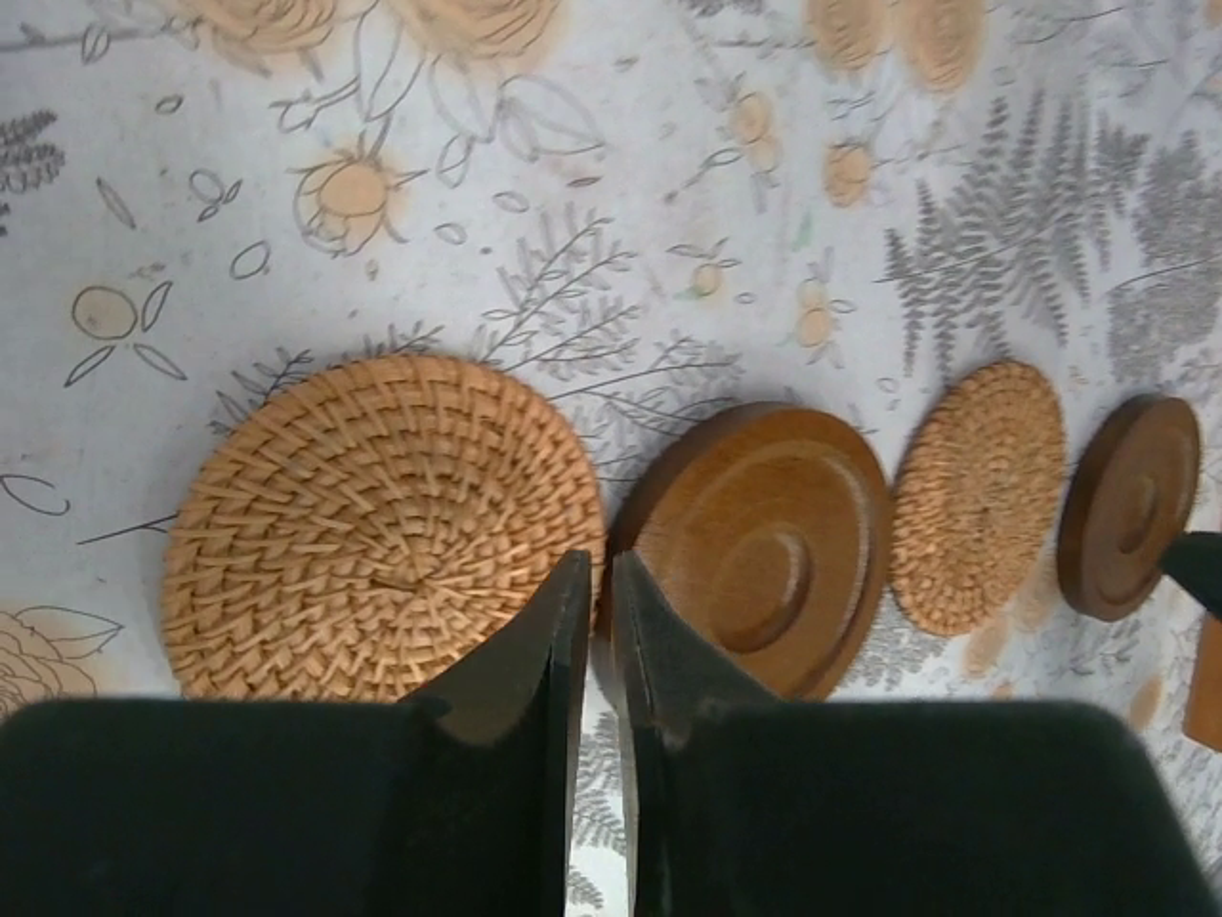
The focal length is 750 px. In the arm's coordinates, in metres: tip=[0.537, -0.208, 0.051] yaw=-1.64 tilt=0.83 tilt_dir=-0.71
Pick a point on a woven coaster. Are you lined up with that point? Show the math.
Woven coaster: at (384, 514)
Going straight down, the gripper lands at: (528, 522)
Gap right in the image ≈ -0.033 m
Gap up in the image ≈ 0.007 m
Image right, in the arm's axes = (cos(yaw), sin(yaw)) = (cos(-1.64), sin(-1.64)) = (-0.069, -0.998)
Image up, in the arm's axes = (-sin(yaw), cos(yaw)) = (0.998, -0.069)
Move = gap right * image right + gap up * image up = -0.033 * (-0.069, -0.998) + 0.007 * (0.998, -0.069) = (0.009, 0.032) m
New position = tip + move = (0.537, -0.208) + (0.009, 0.032) = (0.546, -0.176) m
Distance to move = sqrt(0.009^2 + 0.032^2) = 0.033 m
Lined up (within 0.02 m)? 0.033 >= 0.02, so no
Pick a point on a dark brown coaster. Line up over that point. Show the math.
Dark brown coaster: at (1135, 482)
Going straight down, the gripper lands at: (528, 522)
Gap right in the image ≈ 0.306 m
Gap up in the image ≈ -0.034 m (as if seen from straight overhead; perspective puts the point's pixel above the landing spot)
Image right, in the arm's axes = (cos(yaw), sin(yaw)) = (cos(-1.64), sin(-1.64)) = (-0.069, -0.998)
Image up, in the arm's axes = (-sin(yaw), cos(yaw)) = (0.998, -0.069)
Move = gap right * image right + gap up * image up = 0.306 * (-0.069, -0.998) + (-0.034) * (0.998, -0.069) = (-0.055, -0.303) m
New position = tip + move = (0.537, -0.208) + (-0.055, -0.303) = (0.482, -0.511) m
Distance to move = sqrt((-0.055)^2 + (-0.303)^2) = 0.308 m
Lined up before the move (within 0.02 m)? 0.308 >= 0.02, so no
